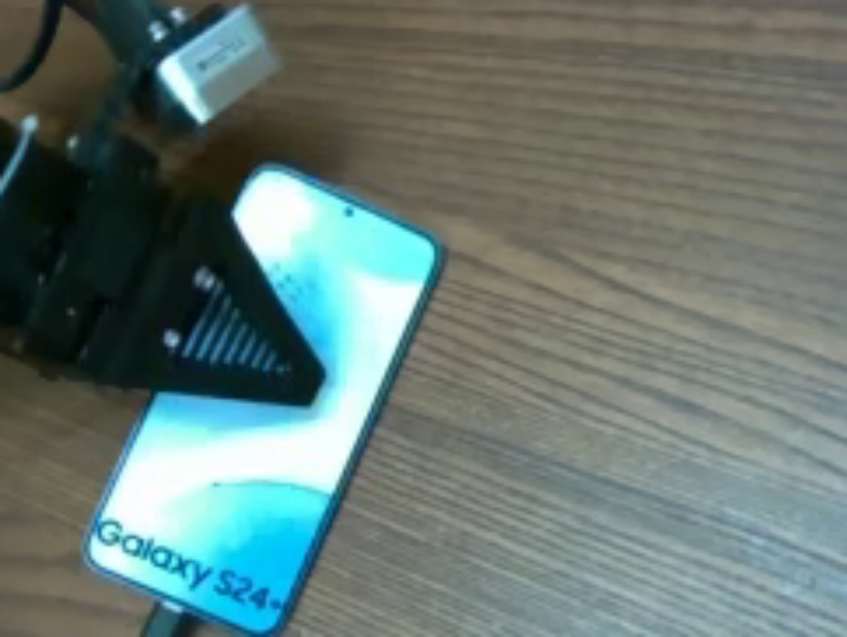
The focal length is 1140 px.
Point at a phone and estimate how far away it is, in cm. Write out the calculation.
Pixel: (222, 498)
Opposite edges: (176, 602), (356, 204)
Size in the image = √((356 − 176)² + (602 − 204)²) = 437 px
Real size ≈ 16.1 cm
Depth = focal length × real size / size in the image = 1140 × 16.1 / 437 = 42.0 cm
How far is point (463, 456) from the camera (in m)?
0.402
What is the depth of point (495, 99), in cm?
42.7
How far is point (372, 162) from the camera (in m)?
0.436
